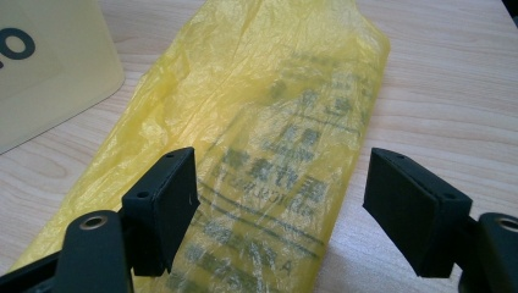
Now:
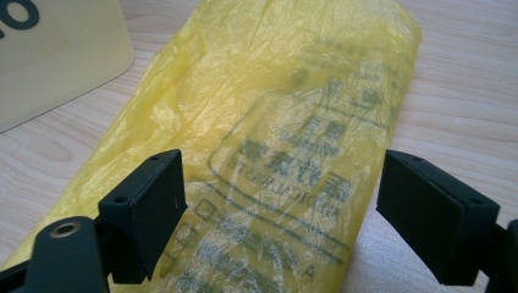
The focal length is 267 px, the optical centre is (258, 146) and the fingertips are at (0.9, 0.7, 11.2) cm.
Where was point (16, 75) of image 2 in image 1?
[14, 100]
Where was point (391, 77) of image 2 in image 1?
[361, 85]
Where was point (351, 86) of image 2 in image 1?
[324, 95]
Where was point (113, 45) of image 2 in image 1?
[103, 68]
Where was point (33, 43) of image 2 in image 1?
[29, 70]
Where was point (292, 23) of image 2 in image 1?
[270, 40]
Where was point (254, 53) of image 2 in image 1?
[235, 69]
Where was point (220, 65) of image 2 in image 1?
[204, 82]
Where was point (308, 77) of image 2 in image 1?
[285, 89]
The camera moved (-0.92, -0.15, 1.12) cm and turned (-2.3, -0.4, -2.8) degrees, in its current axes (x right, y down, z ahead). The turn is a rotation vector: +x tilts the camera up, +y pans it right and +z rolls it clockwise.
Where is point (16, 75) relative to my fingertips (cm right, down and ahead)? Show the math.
In image 1: (14, 100)
Lens distortion: small
With the camera's turn undone = (14, 100) rotated by (2.3, 0.4, 2.8) degrees = (18, 77)
Disparity in x = 18 - 16 = 2 px, too small to triangulate
Depth ≈ 13.0 cm
Right of the camera = (x - centre x) * depth / focal length = (16 - 258) * 13.0 / 267 = -11.8 cm
Down from the camera = (y - centre y) * depth / focal length = (75 - 146) * 13.0 / 267 = -3.5 cm
Offset = (right, down, depth) - fingertips = (-11.8, -3.5, 13.0) - (0.9, 0.7, 11.2) = (-12.7, -4.2, 1.8) cm
Between the fingers? no
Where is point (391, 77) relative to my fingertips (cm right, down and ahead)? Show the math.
In image 1: (361, 85)
Lens distortion: small
With the camera's turn undone = (361, 85) rotated by (2.3, 0.4, 2.8) degrees = (367, 79)
Disparity in x = 367 - 391 = -24 px
Pixels from centre = 367 - 258 = 109 px
Depth = (focal length * move right - pixels from centre * move ahead) / disparity = (267 * (-0.92) - 109 * 1.12) / (-24) = (-245.64 - 122.08) / (-24) = -367.72 / (-24) = 15.3 cm
Right of the camera = (x - centre x) * depth / focal length = (391 - 258) * 15.3 / 267 = 7.6 cm
Down from the camera = (y - centre y) * depth / focal length = (77 - 146) * 15.3 / 267 = -4.0 cm
Offset = (right, down, depth) - fingertips = (7.6, -4.0, 15.3) - (0.9, 0.7, 11.2) = (6.7, -4.7, 4.1) cm
Between the fingers? no
